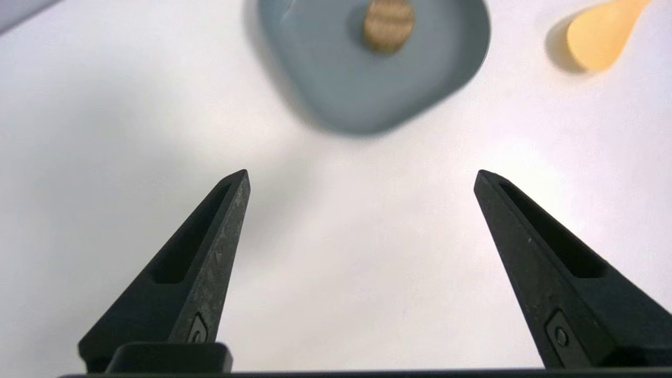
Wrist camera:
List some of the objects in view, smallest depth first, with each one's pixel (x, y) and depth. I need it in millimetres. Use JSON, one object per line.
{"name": "brown cork", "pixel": [388, 24], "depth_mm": 222}
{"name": "yellow spoon", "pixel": [597, 37], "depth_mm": 235}
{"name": "gray tray", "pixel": [348, 87], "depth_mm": 242}

